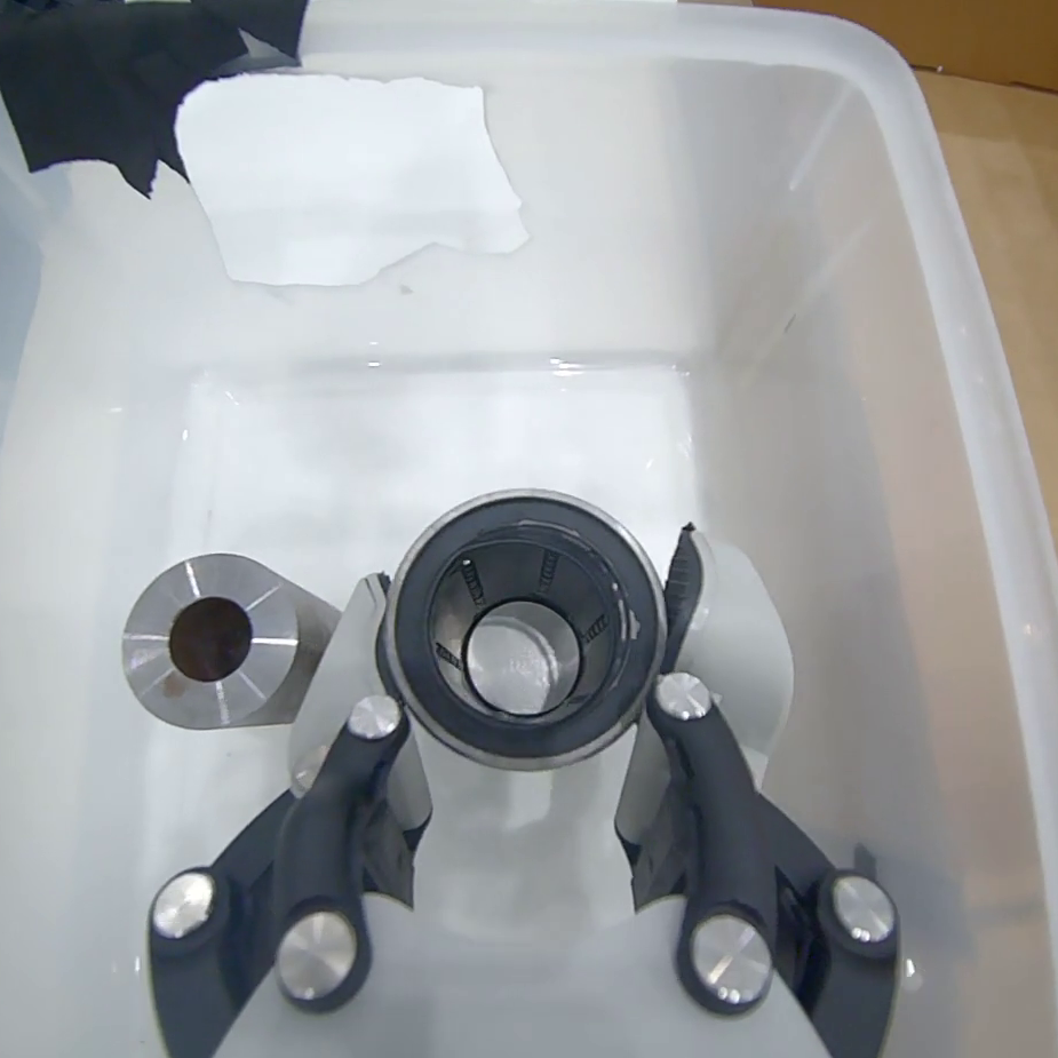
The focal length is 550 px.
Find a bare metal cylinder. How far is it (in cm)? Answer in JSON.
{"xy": [206, 657], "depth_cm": 12.3}
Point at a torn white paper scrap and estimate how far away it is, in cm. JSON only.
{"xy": [352, 179], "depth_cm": 12.2}
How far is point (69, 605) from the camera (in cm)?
16.5
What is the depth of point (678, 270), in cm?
15.2
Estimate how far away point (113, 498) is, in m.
0.17
